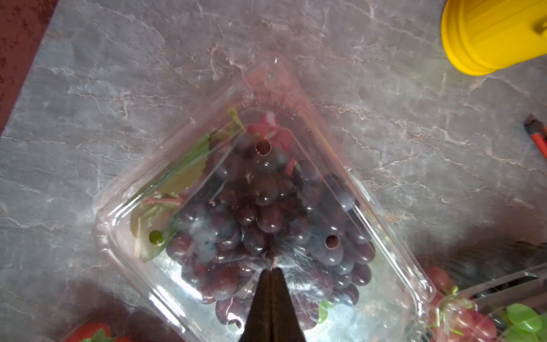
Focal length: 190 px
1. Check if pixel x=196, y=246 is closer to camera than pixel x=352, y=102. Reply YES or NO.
YES
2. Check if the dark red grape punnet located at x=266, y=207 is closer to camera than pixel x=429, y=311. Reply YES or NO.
YES
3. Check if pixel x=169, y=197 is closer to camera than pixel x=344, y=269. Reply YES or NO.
YES
